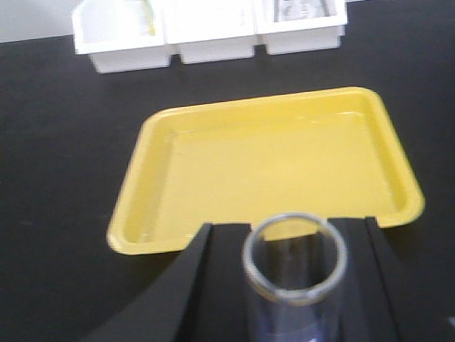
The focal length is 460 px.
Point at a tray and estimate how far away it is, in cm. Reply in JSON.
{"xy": [320, 153], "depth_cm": 59.8}
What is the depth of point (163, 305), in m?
0.09
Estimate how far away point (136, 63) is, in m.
0.83
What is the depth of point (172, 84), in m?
0.79
